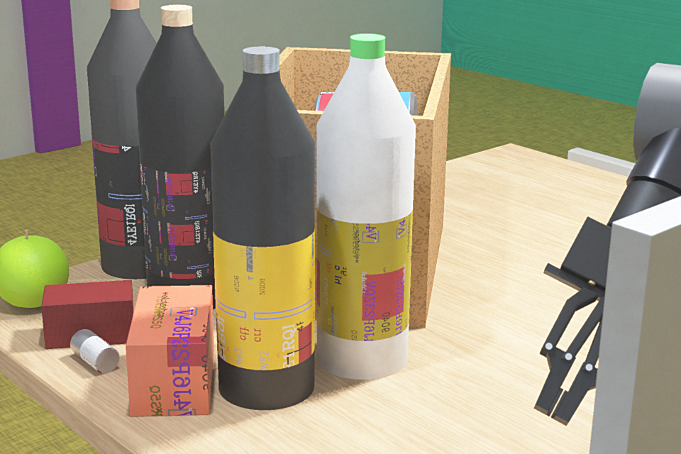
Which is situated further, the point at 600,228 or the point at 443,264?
the point at 443,264

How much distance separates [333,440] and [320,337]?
0.137m

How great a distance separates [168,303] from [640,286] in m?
0.615

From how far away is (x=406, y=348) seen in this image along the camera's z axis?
106.3 cm

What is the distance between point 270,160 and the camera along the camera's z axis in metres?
0.907

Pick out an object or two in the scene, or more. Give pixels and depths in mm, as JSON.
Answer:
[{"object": "box", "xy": [171, 351], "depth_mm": 956}, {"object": "bottle", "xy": [178, 154], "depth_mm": 1110}]

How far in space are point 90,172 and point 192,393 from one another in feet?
10.274

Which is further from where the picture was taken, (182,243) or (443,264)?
(443,264)

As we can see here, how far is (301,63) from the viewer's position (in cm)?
136.4

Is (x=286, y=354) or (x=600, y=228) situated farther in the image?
(x=286, y=354)

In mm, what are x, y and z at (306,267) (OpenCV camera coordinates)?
(-30, 35, 962)

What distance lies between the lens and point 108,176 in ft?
3.995

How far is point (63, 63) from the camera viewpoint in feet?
13.604

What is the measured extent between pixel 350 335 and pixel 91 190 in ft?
9.555

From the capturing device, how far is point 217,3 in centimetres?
461.0

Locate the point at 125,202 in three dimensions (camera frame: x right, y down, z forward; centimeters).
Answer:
(-23.4, -2.7, 122.2)

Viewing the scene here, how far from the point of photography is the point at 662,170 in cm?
79.5

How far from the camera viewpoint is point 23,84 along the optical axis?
4.100m
